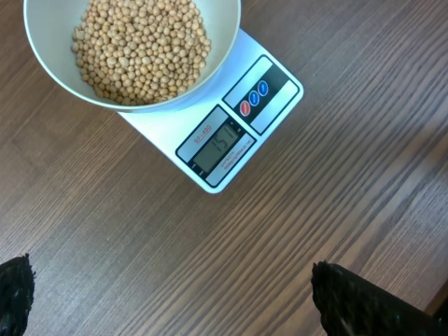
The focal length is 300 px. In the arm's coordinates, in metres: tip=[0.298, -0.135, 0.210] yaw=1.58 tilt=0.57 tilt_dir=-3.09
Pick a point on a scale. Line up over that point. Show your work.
Scale: pixel (210, 135)
Spot straight below the gripper: (185, 225)
Offset right in the picture ≈ 0.025 m
Offset up in the picture ≈ 0.091 m
Picture right, in the arm's axes = (cos(yaw), sin(yaw)) = (cos(1.58), sin(1.58)) = (-0.009, 1.000)
Picture up, in the arm's axes = (-sin(yaw), cos(yaw)) = (-1.000, -0.009)
Move = offset right × picture right + offset up × picture up = 0.025 × (-0.009, 1.000) + 0.091 × (-1.000, -0.009) = (-0.091, 0.024) m
Goal = tip + move = (0.298, -0.135) + (-0.091, 0.024) = (0.207, -0.111) m
Distance to move = √((-0.091)² + 0.024²) = 0.094 m
Lined up before the move (within 0.02 m)? 0.094 ≥ 0.02, so no
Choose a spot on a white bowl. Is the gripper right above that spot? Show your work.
White bowl: pixel (52, 15)
Spot straight below the gripper: (185, 225)
Offset right in the picture ≈ -0.112 m
Offset up in the picture ≈ 0.179 m
Picture right, in the arm's axes = (cos(yaw), sin(yaw)) = (cos(1.58), sin(1.58)) = (-0.009, 1.000)
Picture up, in the arm's axes = (-sin(yaw), cos(yaw)) = (-1.000, -0.009)
Move = offset right × picture right + offset up × picture up = -0.112 × (-0.009, 1.000) + 0.179 × (-1.000, -0.009) = (-0.178, -0.114) m
Goal = tip + move = (0.298, -0.135) + (-0.178, -0.114) = (0.120, -0.249) m
Distance to move = √((-0.178)² + (-0.114)²) = 0.211 m
Lined up (within 0.02 m)? 0.211 ≥ 0.02, so no
